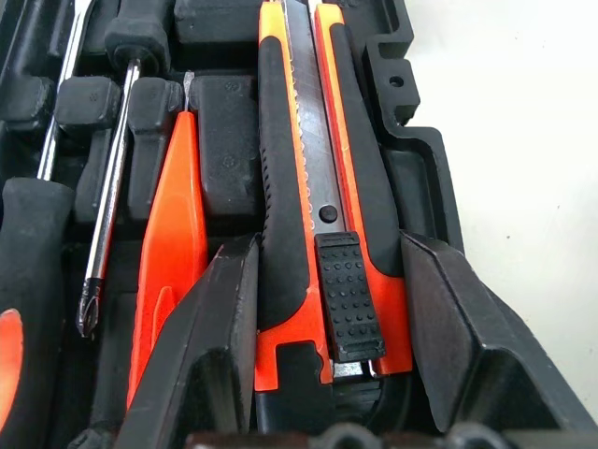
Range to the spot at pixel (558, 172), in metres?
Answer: I'd estimate 0.129 m.
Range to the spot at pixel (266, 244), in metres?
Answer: I'd estimate 0.095 m.
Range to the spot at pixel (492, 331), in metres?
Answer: I'd estimate 0.062 m.
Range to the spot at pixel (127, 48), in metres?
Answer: I'd estimate 0.123 m.
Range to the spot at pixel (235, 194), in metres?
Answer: I'd estimate 0.101 m.
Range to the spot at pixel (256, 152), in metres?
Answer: I'd estimate 0.107 m.
